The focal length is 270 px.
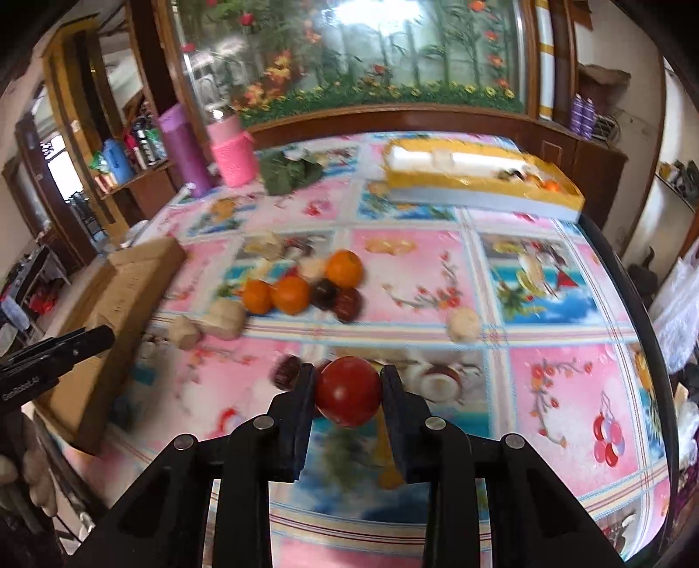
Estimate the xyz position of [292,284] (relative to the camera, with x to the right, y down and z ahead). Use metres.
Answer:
(-0.045, -0.015, 0.227)

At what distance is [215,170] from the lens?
587 millimetres

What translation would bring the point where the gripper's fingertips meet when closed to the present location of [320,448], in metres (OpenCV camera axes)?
(-0.018, 0.060, 0.028)

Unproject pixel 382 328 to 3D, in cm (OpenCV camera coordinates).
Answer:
(2.9, 2.2, 21.4)

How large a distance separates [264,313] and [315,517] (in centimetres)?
17.8

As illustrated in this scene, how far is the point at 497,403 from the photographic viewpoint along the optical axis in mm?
156

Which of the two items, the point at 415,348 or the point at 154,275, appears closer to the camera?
the point at 415,348

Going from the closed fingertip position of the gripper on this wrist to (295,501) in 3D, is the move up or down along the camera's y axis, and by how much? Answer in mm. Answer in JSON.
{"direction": "down", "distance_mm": 90}

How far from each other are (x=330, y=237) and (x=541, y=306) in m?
0.237

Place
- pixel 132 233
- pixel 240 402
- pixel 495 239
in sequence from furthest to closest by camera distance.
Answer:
pixel 132 233
pixel 495 239
pixel 240 402

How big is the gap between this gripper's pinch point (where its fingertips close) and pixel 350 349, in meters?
0.076

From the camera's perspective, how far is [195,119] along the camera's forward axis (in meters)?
1.085

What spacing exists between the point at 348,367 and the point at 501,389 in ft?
0.413

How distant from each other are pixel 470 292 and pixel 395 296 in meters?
0.069

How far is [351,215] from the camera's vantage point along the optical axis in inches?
12.93

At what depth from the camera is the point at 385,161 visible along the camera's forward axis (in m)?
0.333

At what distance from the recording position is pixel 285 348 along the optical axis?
214mm

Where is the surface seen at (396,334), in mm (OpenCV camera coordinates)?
(40, 26, 208)

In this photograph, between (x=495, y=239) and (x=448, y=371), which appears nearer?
(x=448, y=371)

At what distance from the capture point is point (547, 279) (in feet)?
0.711

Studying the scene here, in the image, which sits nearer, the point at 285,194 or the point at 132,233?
the point at 285,194

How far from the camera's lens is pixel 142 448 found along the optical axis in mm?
159

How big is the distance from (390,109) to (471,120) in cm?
38.1

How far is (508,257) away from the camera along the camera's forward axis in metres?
0.243

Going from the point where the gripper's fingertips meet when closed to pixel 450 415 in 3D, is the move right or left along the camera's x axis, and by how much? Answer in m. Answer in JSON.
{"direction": "right", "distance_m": 0.069}

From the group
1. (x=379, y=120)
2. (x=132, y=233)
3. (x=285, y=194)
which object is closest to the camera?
(x=285, y=194)

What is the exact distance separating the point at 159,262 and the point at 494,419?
0.383 metres
